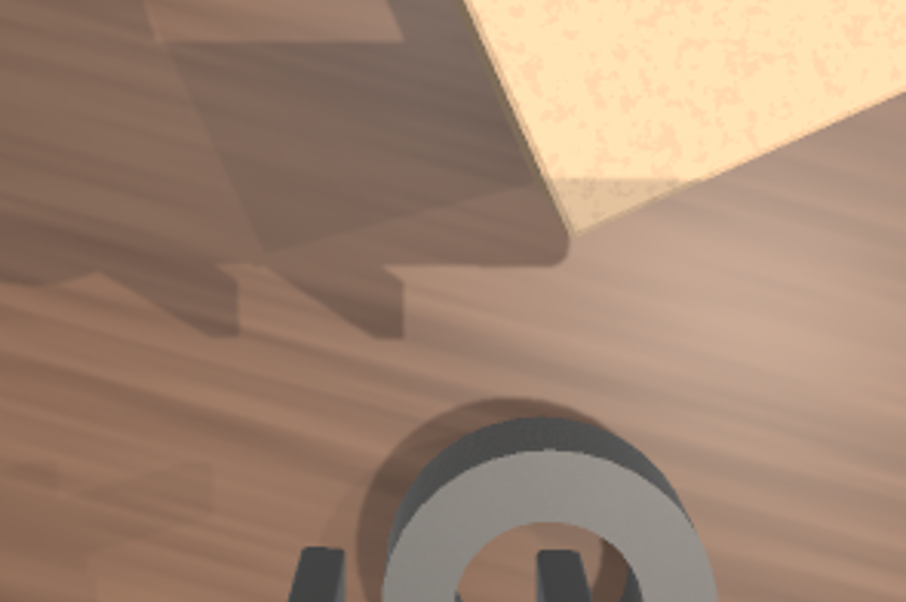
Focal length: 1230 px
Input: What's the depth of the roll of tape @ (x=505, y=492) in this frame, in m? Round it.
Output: 0.21 m from the camera.
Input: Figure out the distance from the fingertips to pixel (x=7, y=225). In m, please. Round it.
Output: Distance is 0.12 m.
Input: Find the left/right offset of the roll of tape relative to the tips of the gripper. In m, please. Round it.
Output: It comes to 0.01 m to the right.
